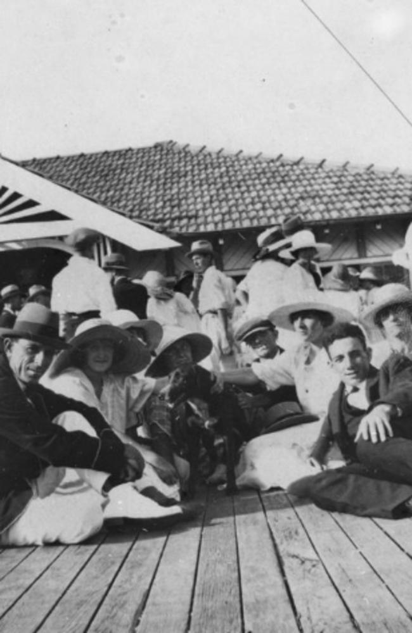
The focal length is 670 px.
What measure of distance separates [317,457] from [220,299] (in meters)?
2.04

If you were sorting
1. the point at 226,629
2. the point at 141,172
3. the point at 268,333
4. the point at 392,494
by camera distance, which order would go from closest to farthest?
the point at 226,629, the point at 392,494, the point at 268,333, the point at 141,172

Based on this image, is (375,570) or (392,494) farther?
(392,494)

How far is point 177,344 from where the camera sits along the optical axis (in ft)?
16.8

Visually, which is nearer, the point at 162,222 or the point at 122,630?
the point at 122,630

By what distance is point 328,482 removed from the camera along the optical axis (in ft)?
13.9

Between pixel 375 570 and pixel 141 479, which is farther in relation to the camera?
pixel 141 479

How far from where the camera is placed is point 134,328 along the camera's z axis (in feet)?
16.8

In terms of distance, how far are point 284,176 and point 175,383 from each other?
7.68m

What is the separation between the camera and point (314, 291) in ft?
17.7

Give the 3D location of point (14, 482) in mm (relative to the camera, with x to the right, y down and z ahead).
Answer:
(-1168, 1010, 4051)

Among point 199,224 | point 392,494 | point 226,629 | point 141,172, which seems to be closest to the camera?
point 226,629

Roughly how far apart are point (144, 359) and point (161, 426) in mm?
518

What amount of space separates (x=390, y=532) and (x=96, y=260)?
18.9 ft

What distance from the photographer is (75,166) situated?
13.5m

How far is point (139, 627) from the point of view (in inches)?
103

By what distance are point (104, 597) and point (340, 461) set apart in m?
2.06

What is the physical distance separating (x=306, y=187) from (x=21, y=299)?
6108 millimetres

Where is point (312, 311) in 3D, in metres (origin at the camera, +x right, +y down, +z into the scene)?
(0.81, -0.04, 5.02)

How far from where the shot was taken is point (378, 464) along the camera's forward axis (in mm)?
4137

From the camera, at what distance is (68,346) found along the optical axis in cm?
452

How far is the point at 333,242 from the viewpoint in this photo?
1027cm

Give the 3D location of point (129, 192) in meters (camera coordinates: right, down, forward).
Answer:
(-1.33, -2.16, 11.60)
